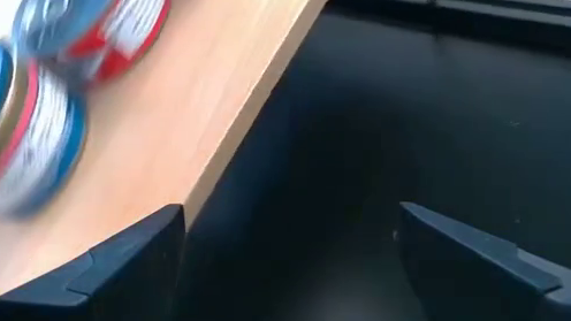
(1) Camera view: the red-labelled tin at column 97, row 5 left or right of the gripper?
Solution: Left.
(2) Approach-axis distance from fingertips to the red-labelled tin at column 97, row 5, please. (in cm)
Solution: 9.2 cm.
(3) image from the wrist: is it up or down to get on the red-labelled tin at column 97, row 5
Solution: Up.
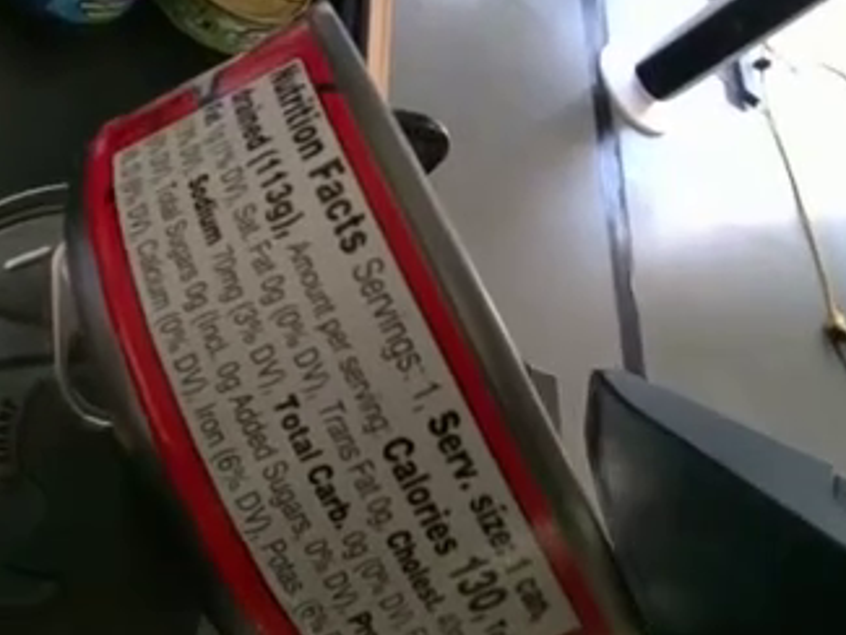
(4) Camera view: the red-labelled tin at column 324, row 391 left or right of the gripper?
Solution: Left.
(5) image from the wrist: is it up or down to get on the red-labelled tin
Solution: Up.
